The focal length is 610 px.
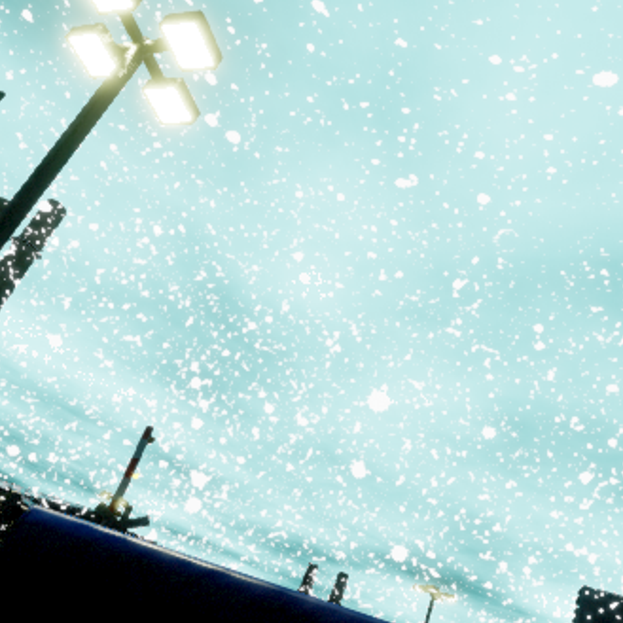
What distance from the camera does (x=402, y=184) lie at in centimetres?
691

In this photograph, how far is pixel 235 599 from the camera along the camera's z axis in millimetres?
3157

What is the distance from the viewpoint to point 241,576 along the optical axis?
328 centimetres

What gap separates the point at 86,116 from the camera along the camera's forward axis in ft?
28.3

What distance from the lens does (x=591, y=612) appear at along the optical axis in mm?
37435

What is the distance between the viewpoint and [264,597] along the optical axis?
3132mm

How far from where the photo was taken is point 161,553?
350cm

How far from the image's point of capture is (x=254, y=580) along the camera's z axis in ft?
10.6

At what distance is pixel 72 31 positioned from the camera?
9.84 m
